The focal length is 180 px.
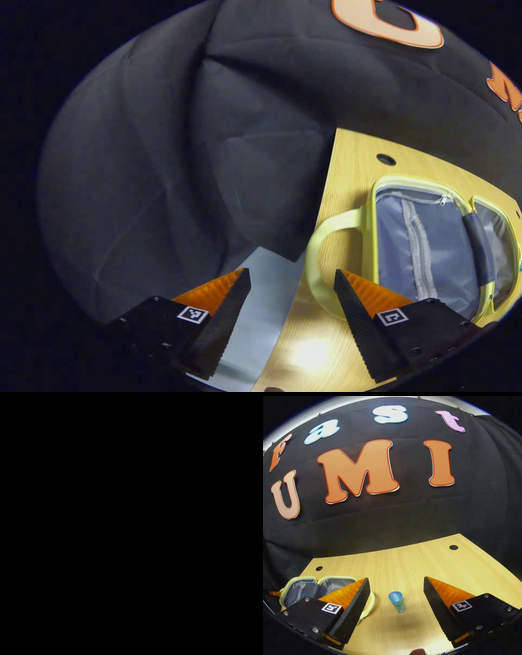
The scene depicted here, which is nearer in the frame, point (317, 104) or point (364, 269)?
point (364, 269)

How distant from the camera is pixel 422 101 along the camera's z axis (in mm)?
223

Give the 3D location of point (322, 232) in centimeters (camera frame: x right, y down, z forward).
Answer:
(7.2, 4.9, 19.1)

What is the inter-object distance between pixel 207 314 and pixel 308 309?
0.13m

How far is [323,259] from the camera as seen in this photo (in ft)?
0.60

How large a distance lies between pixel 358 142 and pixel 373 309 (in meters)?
0.43

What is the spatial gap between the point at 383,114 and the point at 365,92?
0.284 feet

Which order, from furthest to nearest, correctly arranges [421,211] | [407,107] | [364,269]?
[407,107] > [421,211] > [364,269]

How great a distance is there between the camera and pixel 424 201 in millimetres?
204

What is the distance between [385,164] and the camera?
30.4 centimetres

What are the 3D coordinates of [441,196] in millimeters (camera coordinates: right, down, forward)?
(331, -1, 192)

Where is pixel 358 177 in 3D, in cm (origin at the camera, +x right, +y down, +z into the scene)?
(17.5, -4.0, 28.0)

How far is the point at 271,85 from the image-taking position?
0.40m

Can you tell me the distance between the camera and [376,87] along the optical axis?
0.28 m

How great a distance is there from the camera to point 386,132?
36.6 cm

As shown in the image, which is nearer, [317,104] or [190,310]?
[190,310]

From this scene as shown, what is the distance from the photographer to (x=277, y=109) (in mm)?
453

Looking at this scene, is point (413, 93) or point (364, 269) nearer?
point (364, 269)

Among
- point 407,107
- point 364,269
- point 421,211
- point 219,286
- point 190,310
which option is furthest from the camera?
point 407,107

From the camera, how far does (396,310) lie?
49 millimetres

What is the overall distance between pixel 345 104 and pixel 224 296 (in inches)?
20.17

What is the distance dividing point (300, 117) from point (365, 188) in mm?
321

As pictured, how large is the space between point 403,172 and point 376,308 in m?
0.35
